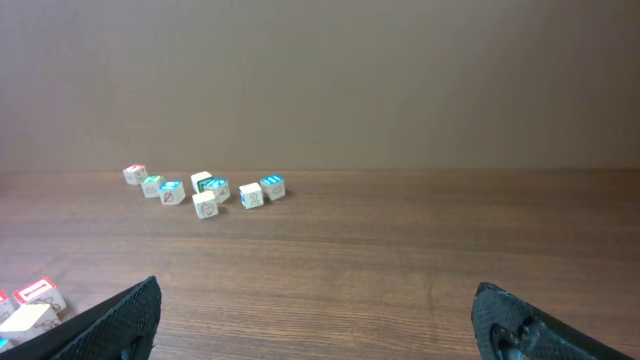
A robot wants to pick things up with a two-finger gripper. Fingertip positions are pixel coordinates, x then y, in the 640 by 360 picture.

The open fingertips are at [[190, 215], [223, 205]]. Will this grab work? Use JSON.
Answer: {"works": true}

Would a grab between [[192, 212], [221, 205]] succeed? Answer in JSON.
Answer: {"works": true}

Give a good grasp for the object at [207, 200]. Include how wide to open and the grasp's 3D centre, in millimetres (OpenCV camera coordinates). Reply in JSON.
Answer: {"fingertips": [[189, 214], [223, 204]], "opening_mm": 53, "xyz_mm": [-174, 48, 513]}

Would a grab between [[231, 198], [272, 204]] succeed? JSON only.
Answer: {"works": true}

